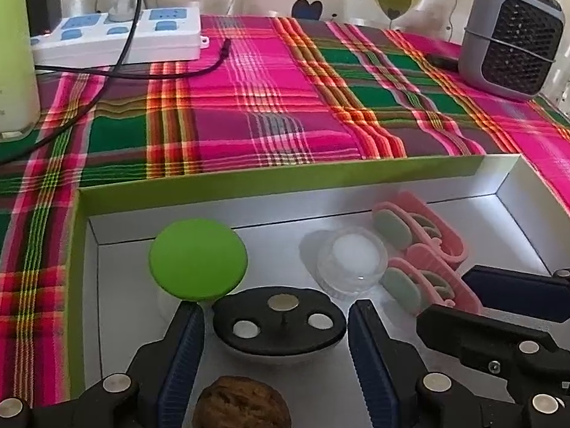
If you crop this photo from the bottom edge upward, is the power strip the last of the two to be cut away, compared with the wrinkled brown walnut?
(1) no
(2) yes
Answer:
(2)
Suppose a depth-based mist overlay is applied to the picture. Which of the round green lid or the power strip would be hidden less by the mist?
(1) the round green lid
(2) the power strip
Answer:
(1)
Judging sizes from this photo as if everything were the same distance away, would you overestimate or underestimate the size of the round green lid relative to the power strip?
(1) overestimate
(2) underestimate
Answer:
(1)
